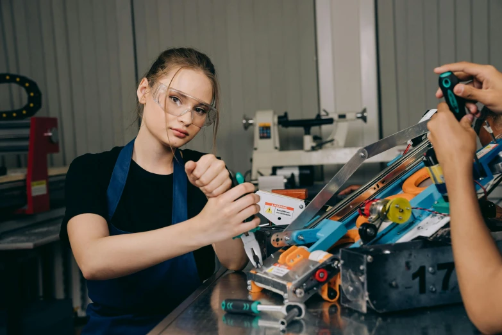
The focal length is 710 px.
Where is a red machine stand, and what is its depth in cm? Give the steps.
Position in the image: (39, 163)
Edge pixels: (34, 213), (45, 118)
Size in pixels = √((45 - 34)² + (213 - 118)²) = 96 px
Real size ≈ 33.2 cm
Distance from the camera = focal length · real size / size in pixels = 710 · 33.2 / 96 = 245.5 cm
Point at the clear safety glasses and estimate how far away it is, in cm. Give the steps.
Position in the image: (183, 105)
Edge pixels: (152, 90), (215, 119)
Size in pixels = √((215 - 152)² + (119 - 90)²) = 69 px
Real size ≈ 15.1 cm
Distance from the camera = focal length · real size / size in pixels = 710 · 15.1 / 69 = 155.4 cm
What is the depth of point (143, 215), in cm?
159.5
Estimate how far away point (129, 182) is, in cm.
161.6
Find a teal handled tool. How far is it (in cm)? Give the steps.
Position in the image: (457, 106)
Edge pixels: (444, 72), (483, 176)
Size in pixels = √((483 - 444)² + (176 - 72)²) = 111 px
Real size ≈ 19.0 cm
Distance from the camera = focal length · real size / size in pixels = 710 · 19.0 / 111 = 121.5 cm
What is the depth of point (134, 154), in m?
1.66
